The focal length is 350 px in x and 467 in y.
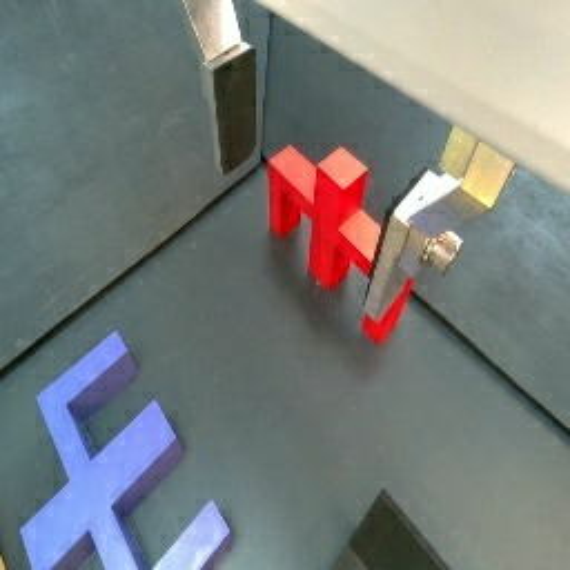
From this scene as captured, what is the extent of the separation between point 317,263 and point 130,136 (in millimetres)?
208

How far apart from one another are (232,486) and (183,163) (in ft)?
0.818

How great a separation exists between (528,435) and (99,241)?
40.5cm

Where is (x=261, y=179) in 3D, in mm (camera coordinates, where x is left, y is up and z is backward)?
(20, 99, -427)

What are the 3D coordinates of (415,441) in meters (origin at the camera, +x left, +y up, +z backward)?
(-0.112, -0.095, -0.283)

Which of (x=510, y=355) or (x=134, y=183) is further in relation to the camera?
(x=134, y=183)

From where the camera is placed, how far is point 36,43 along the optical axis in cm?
29.6

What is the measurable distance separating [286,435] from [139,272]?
19.7cm

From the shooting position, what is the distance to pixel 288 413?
11.56 inches

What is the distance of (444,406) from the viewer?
297 millimetres

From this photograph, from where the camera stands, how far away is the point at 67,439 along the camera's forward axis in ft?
0.821

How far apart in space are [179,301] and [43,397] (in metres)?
0.126

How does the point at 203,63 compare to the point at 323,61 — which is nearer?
the point at 203,63

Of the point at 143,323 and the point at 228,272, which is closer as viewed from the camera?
the point at 143,323

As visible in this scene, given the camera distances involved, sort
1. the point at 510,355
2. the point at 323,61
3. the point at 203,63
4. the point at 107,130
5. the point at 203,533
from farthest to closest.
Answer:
the point at 323,61
the point at 107,130
the point at 510,355
the point at 203,533
the point at 203,63

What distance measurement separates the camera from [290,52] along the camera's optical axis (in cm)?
41.3

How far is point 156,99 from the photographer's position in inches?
13.98

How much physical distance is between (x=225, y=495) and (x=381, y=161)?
0.277m

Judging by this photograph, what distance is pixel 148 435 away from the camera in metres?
0.253

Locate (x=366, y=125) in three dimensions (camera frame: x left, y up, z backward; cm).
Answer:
(-9.2, 12.7, -36.4)

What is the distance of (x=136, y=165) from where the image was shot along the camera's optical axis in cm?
34.9

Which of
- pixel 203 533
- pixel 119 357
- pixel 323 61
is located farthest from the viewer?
pixel 323 61

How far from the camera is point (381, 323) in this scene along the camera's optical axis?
1.014ft
